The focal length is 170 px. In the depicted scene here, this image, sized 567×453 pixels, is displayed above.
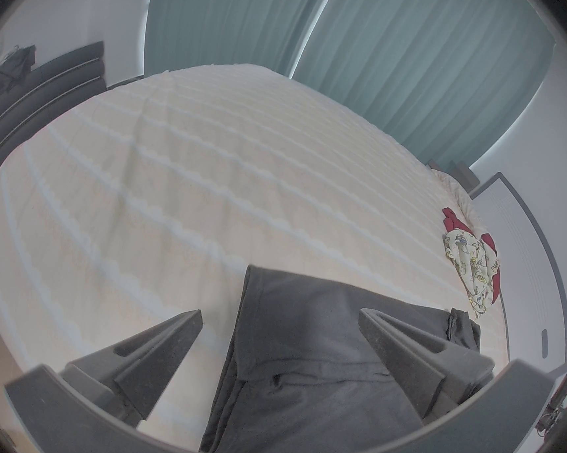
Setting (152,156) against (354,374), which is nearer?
(354,374)

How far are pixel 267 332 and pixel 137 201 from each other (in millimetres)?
205

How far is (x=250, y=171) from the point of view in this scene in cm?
26.4

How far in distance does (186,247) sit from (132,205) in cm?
8.9

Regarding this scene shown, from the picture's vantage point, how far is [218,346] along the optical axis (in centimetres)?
12.4

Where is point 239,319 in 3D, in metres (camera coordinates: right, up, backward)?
(-0.038, -0.082, -0.136)

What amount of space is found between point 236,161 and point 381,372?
1.209 feet

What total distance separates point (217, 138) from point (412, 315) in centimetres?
44.7

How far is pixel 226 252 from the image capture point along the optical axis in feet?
0.587

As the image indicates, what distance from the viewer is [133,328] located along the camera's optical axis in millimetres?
101

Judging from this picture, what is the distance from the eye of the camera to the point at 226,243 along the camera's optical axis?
185 millimetres

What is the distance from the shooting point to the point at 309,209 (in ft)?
0.869

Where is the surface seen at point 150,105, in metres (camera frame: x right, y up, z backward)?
(-0.299, 0.278, -0.276)

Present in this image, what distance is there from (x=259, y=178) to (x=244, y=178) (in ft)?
0.077

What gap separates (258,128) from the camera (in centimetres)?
35.2

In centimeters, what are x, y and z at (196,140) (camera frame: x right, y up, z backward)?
(-15.0, 15.0, -26.0)

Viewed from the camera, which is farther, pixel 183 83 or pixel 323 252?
pixel 183 83

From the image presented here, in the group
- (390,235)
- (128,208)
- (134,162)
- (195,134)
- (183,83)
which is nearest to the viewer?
(128,208)

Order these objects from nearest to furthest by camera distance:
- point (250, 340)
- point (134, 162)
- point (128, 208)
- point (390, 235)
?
1. point (250, 340)
2. point (128, 208)
3. point (134, 162)
4. point (390, 235)

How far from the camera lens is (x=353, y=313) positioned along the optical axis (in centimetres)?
18.1

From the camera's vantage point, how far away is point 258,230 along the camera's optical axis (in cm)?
21.0

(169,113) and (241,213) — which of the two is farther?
(169,113)
